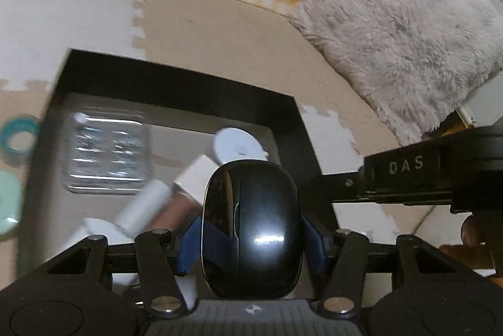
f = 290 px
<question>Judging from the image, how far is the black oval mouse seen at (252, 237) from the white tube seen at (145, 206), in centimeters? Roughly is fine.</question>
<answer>9</answer>
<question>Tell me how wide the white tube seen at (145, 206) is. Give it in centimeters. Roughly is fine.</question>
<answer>2</answer>
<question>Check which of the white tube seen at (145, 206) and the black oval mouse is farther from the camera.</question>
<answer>white tube</answer>
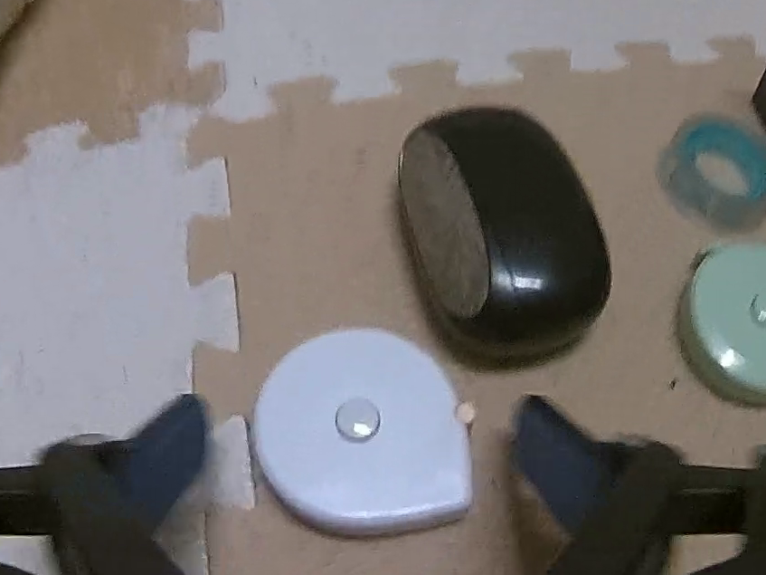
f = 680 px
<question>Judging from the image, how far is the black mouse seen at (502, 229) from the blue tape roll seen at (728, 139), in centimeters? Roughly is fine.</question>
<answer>11</answer>
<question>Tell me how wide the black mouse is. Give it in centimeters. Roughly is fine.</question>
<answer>5</answer>
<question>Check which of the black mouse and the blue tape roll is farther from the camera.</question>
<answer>blue tape roll</answer>
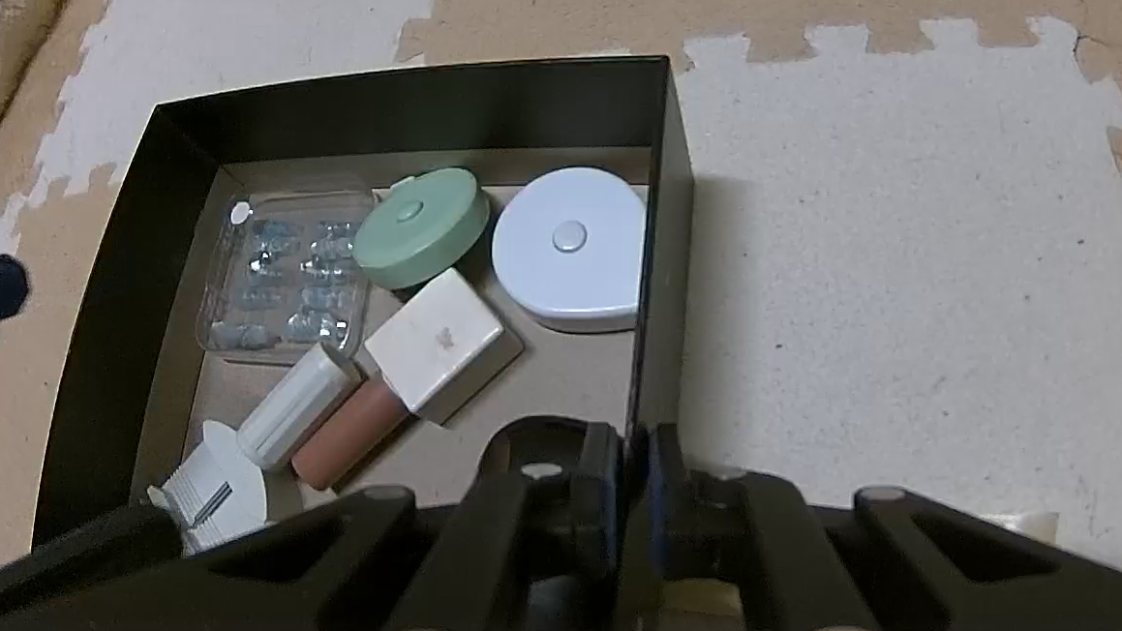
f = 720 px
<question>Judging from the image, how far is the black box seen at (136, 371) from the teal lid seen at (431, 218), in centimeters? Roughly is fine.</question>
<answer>13</answer>
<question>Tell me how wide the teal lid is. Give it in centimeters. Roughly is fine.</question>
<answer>5</answer>
